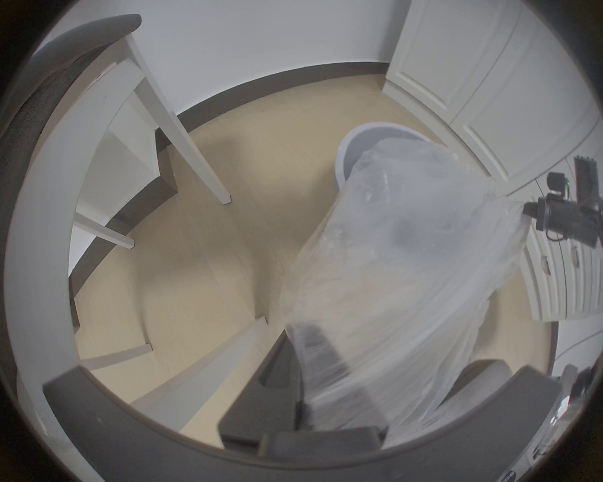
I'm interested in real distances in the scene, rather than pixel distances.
(1) how far away is the point at (324, 171) from the point at (232, 278)
No need to be exact.
Solution: 0.39 m
(2) Quick one: depth of the point at (214, 178)? No need to be exact.
Solution: 0.33 m
(3) What's the depth to the point at (169, 125)? No need to be exact.
Solution: 0.17 m
